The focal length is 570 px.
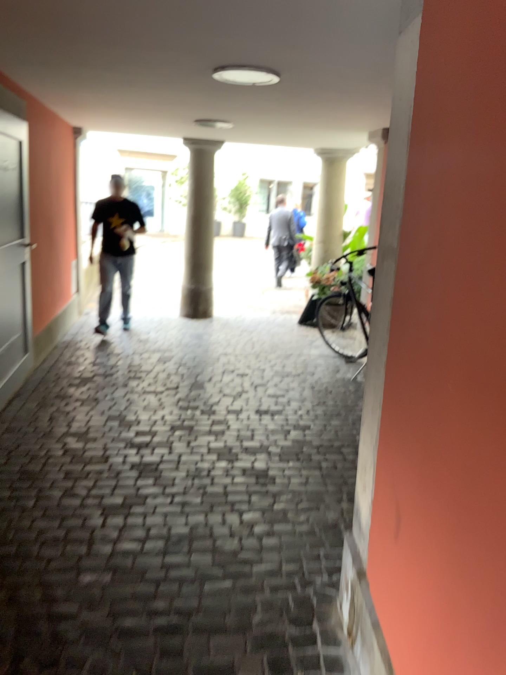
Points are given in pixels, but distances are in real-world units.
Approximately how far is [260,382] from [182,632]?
2764 millimetres

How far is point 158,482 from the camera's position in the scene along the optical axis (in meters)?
2.82

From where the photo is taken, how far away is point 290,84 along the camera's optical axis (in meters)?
3.25

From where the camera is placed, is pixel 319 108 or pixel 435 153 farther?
pixel 319 108

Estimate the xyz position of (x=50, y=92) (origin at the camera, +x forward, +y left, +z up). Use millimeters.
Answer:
(4102, 1465, 1724)

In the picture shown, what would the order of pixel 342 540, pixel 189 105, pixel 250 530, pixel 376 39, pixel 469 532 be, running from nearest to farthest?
1. pixel 469 532
2. pixel 342 540
3. pixel 376 39
4. pixel 250 530
5. pixel 189 105

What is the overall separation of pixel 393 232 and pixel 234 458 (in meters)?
1.92

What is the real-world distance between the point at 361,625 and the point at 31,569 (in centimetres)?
120

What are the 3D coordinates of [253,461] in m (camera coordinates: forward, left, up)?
(3.14, -0.01, -0.73)

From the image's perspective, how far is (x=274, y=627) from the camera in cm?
188

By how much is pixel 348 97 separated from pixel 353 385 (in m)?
2.16

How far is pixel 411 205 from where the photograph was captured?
137cm

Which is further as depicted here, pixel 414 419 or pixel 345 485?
pixel 345 485

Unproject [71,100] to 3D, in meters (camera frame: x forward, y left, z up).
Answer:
(4.41, 1.41, 1.79)

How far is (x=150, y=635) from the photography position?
1.80 meters

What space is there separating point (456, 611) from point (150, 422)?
2.81 meters

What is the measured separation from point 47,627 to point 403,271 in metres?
1.56

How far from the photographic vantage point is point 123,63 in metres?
3.03

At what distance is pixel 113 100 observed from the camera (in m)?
4.27

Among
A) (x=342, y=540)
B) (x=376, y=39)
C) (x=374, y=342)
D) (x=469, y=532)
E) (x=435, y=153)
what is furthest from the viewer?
(x=376, y=39)

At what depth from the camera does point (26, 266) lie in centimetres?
395

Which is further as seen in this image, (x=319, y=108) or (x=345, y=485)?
(x=319, y=108)

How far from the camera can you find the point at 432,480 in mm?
1147
